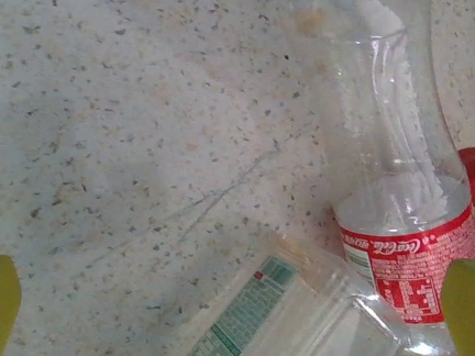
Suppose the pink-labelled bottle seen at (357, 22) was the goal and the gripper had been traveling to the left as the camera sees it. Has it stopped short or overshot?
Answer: overshot
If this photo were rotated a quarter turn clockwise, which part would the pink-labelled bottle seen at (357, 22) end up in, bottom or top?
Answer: bottom
